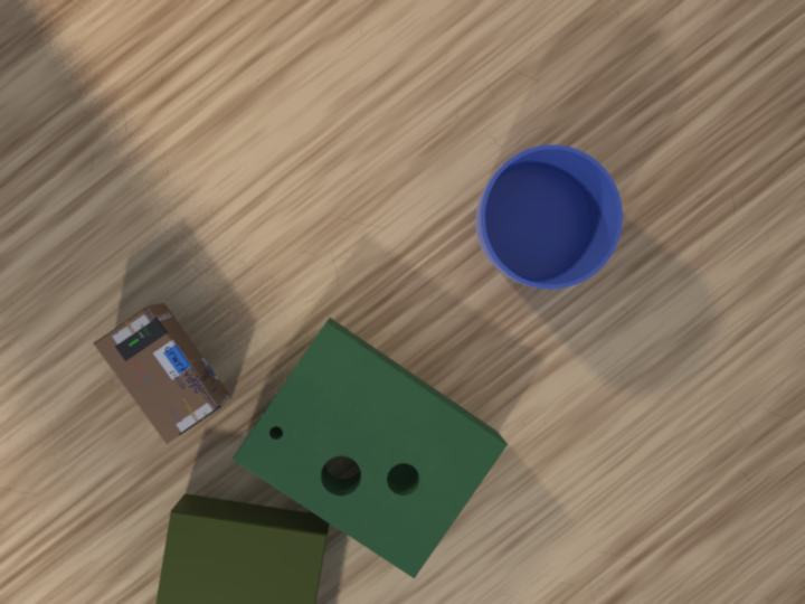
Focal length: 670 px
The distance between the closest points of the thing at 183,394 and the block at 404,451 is 1.9 cm.
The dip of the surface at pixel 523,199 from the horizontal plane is 0 deg.
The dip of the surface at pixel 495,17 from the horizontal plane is 0 deg.
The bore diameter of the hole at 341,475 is 2.1 cm.
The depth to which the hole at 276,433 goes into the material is 1.0 cm.
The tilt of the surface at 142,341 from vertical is 90 deg.
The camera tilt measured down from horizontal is 86 deg.
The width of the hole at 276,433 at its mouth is 0.7 cm.
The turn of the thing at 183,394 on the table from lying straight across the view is 56 deg.
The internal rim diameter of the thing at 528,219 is 6.7 cm.
